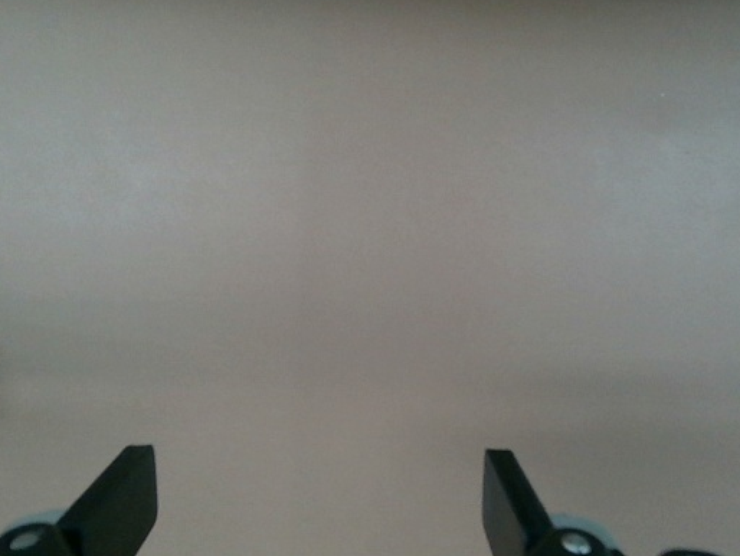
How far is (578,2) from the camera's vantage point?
0.55m

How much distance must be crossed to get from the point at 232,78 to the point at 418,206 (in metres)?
0.23

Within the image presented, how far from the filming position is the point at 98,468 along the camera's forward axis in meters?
0.57

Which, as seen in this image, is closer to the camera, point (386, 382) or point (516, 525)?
point (516, 525)

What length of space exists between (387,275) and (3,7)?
0.47 metres

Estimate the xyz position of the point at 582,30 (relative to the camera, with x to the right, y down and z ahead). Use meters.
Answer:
(0.212, -0.247, 0.549)

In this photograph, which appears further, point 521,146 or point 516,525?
point 521,146

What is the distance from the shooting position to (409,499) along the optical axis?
1.883 ft

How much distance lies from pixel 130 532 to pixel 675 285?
56.8 centimetres

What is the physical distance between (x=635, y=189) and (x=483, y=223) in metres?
0.16

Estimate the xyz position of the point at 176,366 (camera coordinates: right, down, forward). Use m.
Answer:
(-0.196, 0.089, 0.564)

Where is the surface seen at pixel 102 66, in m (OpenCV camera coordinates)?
(-0.269, -0.212, 0.546)

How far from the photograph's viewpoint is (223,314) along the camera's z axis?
0.56 metres

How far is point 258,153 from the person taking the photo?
1.813 feet

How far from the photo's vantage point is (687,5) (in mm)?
549

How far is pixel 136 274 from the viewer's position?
1.831ft

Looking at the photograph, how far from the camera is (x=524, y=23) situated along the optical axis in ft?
1.80

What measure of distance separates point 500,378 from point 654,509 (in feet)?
0.69

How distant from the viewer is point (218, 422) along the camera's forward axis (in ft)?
1.86

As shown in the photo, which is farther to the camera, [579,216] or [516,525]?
[579,216]

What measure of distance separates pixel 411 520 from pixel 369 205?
324 millimetres
